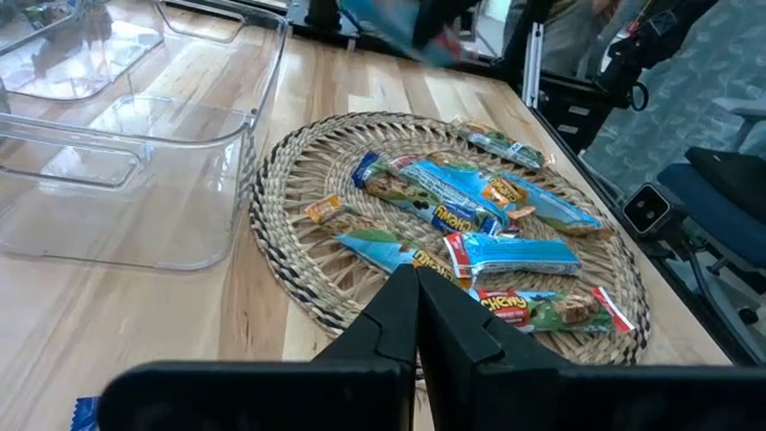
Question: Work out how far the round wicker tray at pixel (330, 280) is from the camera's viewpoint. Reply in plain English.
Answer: It's about 25.5 cm away.

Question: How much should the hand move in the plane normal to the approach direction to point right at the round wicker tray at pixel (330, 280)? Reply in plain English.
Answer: You'd move 4.7 cm to the left and 6.9 cm down.

